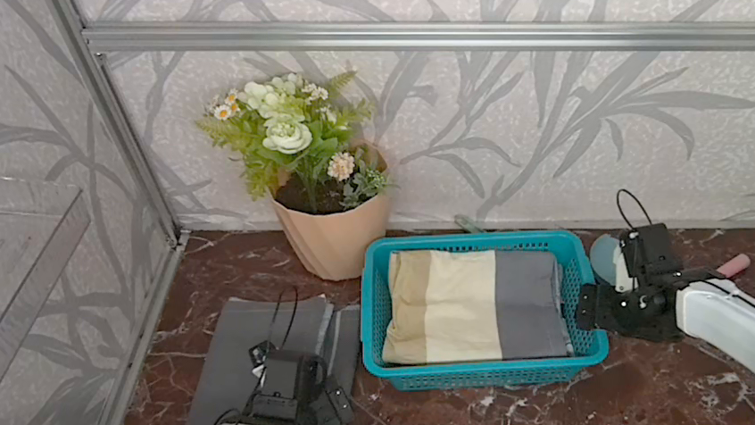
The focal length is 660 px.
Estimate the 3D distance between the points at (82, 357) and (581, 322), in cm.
75.6
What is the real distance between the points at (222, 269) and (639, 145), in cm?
76.9
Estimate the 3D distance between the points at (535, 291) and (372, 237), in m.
0.282
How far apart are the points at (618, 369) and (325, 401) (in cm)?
46.4
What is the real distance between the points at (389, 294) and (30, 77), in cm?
56.8
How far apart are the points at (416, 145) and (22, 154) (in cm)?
57.8
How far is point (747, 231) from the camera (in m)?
1.245
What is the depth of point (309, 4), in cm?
94.8
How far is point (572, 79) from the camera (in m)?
1.050
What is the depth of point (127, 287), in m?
1.137
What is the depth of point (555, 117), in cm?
110.2
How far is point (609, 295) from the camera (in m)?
0.937
